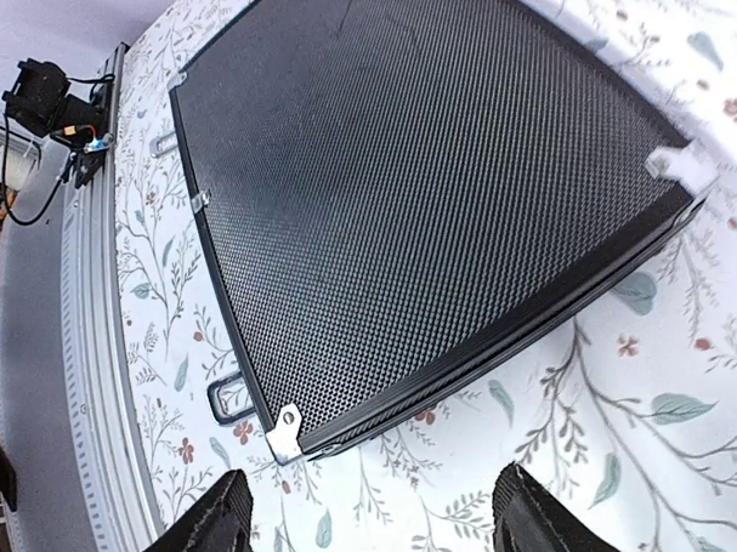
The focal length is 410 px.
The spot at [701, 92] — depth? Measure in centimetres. 16.1 centimetres
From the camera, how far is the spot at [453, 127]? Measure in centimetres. 15.6 centimetres
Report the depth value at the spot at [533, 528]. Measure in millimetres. 67 millimetres
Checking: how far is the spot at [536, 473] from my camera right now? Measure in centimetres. 16.5 centimetres
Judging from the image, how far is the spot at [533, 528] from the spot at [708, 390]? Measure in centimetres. 13.8 centimetres
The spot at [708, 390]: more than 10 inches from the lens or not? no
